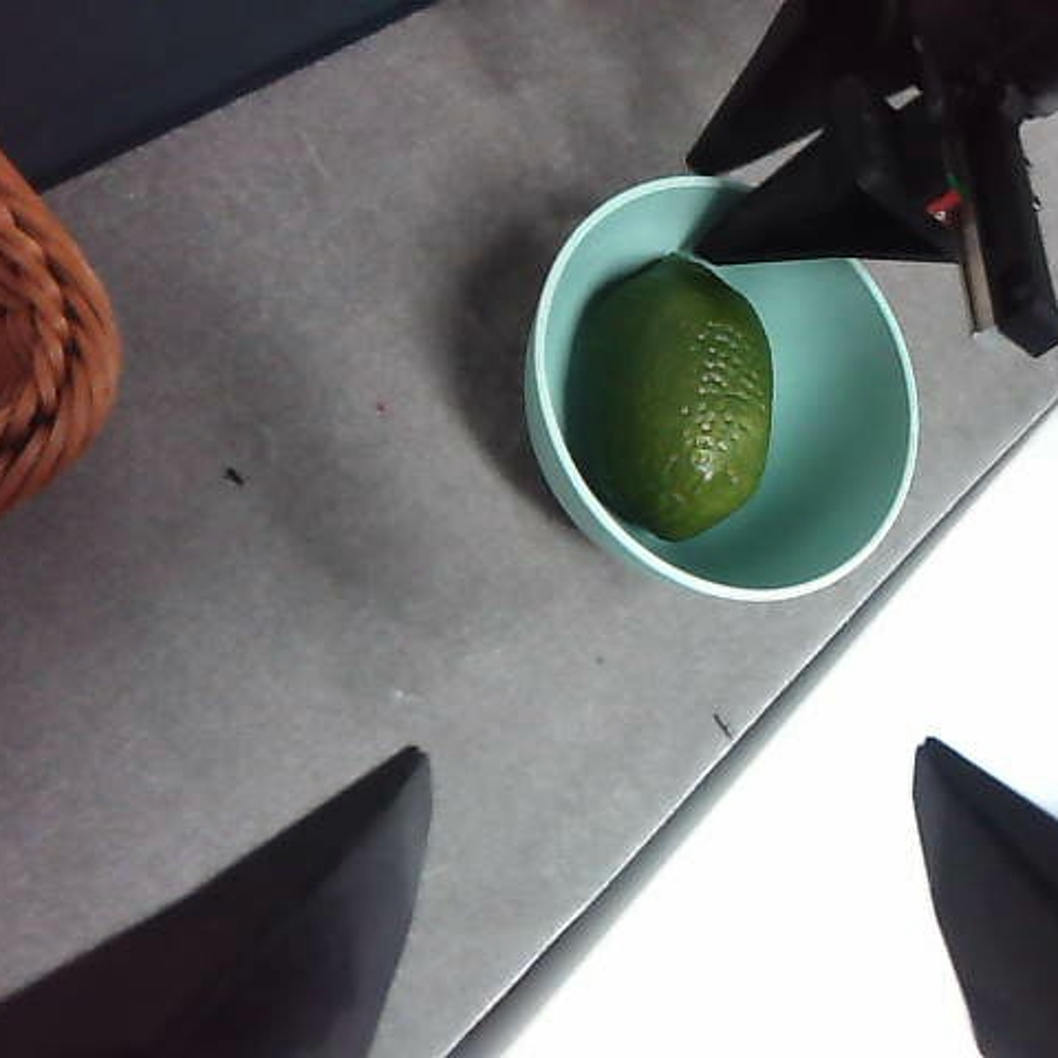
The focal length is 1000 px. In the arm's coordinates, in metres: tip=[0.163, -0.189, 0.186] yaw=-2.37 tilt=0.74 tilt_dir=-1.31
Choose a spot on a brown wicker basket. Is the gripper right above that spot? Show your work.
Brown wicker basket: at (34, 325)
Spot straight below the gripper: (428, 796)
Gap right in the picture ≈ -0.095 m
Gap up in the picture ≈ 0.088 m
Picture right, in the arm's axes = (cos(yaw), sin(yaw)) = (cos(-2.37), sin(-2.37)) = (-0.717, -0.697)
Picture up, in the arm's axes = (-sin(yaw), cos(yaw)) = (0.697, -0.717)
Move = gap right × picture right + gap up × picture up = -0.095 × (-0.717, -0.697) + 0.088 × (0.697, -0.717) = (0.129, 0.003) m
Target = tip + move = (0.163, -0.189) + (0.129, 0.003) = (0.292, -0.186) m
Length of the move = √(0.129² + 0.003²) = 0.129 m
Lined up (within 0.02 m)? 0.129 ≥ 0.02, so no
